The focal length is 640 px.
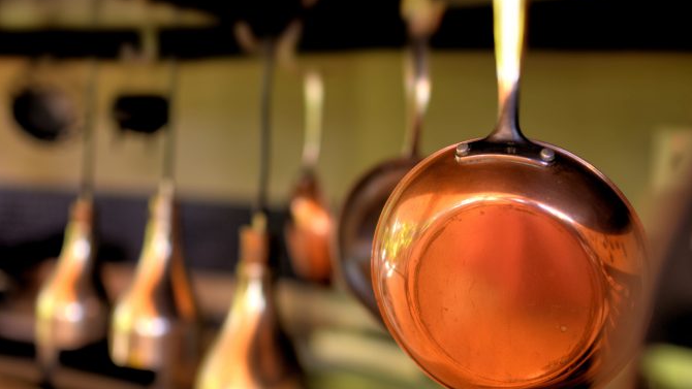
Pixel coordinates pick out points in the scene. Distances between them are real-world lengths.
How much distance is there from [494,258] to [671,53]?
3.00ft

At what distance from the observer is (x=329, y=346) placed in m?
1.41

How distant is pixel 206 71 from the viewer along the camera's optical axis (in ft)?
6.61

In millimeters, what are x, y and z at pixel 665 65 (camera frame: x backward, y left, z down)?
(-1102, -552, -223)

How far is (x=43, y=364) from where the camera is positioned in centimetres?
150

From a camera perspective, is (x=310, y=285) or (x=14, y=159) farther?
(x=14, y=159)

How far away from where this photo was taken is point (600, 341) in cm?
32

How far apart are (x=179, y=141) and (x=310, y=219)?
1045 mm

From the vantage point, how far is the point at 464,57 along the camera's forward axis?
55.7 inches

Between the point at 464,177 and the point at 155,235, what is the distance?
49 cm

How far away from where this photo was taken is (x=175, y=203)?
746mm

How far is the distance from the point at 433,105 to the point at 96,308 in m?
0.91

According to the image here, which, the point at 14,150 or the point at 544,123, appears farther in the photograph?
the point at 14,150

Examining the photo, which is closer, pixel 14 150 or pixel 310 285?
pixel 310 285

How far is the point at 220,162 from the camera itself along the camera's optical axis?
6.55ft

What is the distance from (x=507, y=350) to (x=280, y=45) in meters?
0.64

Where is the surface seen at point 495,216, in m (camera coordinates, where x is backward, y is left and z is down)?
(-0.32, -0.08, 0.01)

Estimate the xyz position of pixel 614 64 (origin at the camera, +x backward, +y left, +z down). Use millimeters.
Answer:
(-1179, -495, -240)

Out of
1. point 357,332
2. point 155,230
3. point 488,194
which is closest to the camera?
point 488,194

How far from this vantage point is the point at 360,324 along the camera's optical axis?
4.79 feet

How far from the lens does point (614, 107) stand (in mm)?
1186

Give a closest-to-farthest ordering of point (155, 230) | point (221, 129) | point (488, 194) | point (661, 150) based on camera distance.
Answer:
point (488, 194)
point (155, 230)
point (661, 150)
point (221, 129)

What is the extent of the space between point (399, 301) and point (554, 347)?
84 mm
